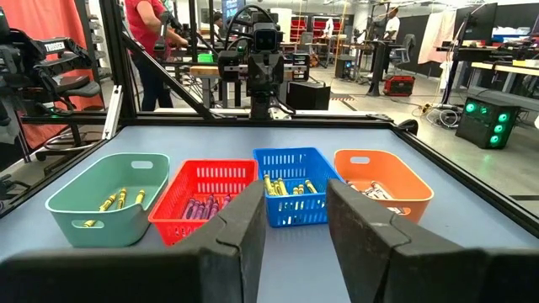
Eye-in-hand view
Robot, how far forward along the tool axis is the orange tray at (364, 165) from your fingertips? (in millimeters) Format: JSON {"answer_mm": 338}
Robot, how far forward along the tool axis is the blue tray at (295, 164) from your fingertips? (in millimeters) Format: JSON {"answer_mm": 344}
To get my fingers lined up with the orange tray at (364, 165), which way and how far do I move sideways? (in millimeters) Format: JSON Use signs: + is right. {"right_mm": 152}
